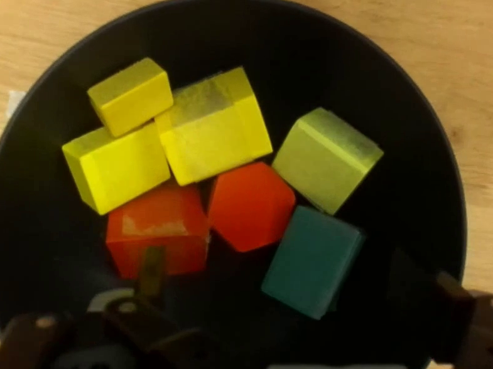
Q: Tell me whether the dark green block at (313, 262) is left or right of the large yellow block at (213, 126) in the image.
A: right
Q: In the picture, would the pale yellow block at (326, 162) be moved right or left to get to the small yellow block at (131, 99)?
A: left
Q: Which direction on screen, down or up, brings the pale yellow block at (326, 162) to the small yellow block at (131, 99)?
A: up
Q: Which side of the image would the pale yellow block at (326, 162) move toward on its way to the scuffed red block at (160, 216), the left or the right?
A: left
